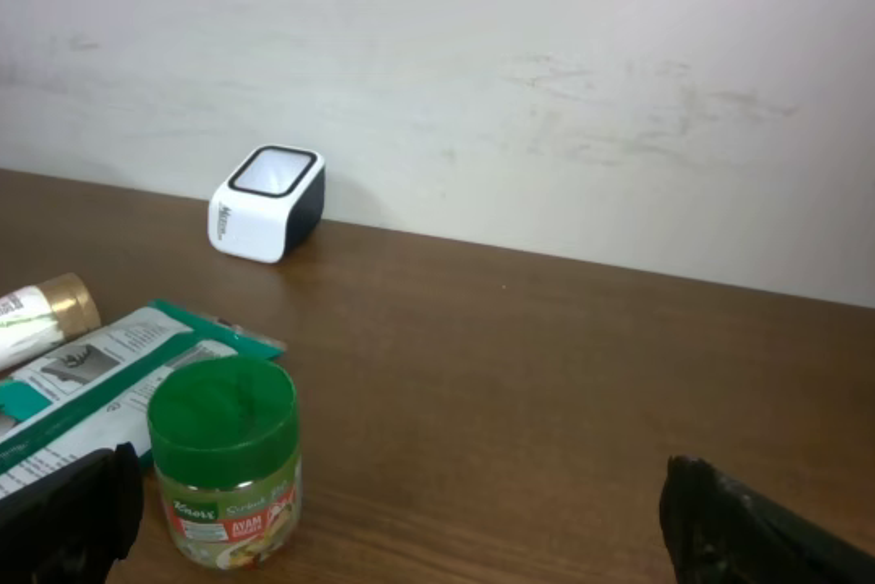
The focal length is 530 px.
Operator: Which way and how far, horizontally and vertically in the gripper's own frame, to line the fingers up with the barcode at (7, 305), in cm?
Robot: 26.5 centimeters to the left, 8.8 centimeters down
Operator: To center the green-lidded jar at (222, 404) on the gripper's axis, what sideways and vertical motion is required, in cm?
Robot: 7.5 centimeters to the left, 7.3 centimeters down
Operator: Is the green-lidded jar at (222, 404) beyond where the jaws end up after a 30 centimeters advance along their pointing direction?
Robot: No
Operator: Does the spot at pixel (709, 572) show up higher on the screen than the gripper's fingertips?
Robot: No
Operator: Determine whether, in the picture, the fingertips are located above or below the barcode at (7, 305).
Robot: Below
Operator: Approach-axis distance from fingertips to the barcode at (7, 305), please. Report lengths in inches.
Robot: 9.8 inches
